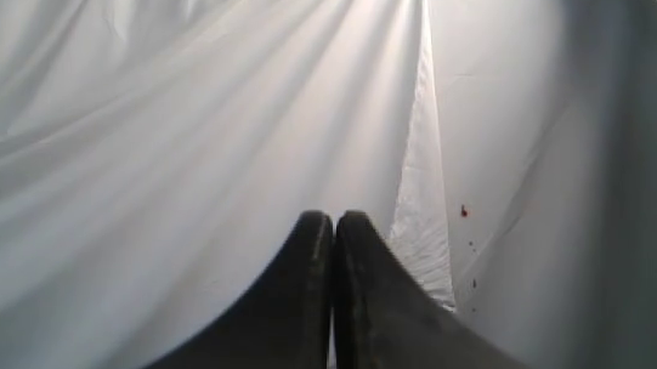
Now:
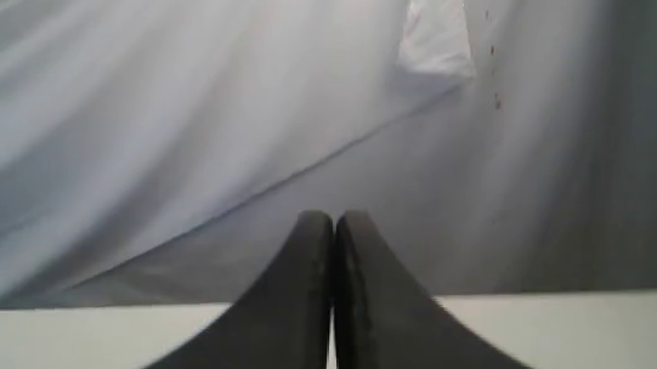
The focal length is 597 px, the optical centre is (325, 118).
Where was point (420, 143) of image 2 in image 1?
out of view
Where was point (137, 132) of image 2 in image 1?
[85, 323]
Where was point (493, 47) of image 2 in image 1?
[475, 281]
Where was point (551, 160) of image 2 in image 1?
out of view
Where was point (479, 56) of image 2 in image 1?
[460, 289]
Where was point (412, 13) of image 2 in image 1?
[394, 234]
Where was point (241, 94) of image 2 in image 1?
[205, 292]
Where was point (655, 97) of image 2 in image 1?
[640, 354]
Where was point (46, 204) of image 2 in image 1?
out of view
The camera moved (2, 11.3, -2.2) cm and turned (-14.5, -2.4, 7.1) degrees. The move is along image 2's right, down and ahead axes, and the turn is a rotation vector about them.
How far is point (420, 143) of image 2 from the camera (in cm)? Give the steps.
Match in image 1: out of view, so can't triangulate
Depth ~ 127.8 cm
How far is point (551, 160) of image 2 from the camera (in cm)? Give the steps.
Match in image 1: out of view, so can't triangulate
Depth ~ 125.5 cm
